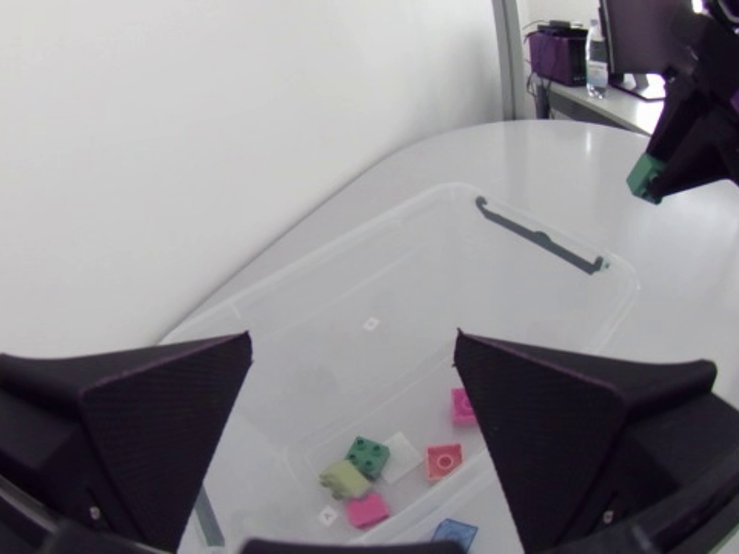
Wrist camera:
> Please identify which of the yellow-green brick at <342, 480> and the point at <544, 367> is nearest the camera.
the point at <544, 367>
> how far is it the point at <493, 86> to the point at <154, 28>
134.7 centimeters
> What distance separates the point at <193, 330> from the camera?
22.2 centimeters
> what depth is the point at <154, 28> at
31.4 centimeters
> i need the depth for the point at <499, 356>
8.2 centimeters
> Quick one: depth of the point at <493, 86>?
126.6 centimeters
